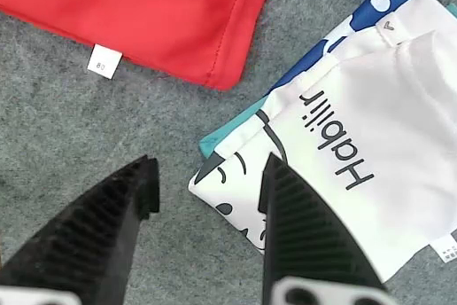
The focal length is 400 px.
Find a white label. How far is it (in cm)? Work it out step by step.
Position in the image: (104, 60)
Edges: (90, 57), (116, 66)
Apparent span = sqrt((116 - 90)^2 + (66 - 57)^2) = 28 px
Physical span ≈ 1.5 cm
Distance = focal length * physical span / apparent span = 400 * 1.5 / 28 = 21.4 cm
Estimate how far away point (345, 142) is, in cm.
23.6
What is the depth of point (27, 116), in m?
0.247
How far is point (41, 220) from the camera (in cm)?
27.1
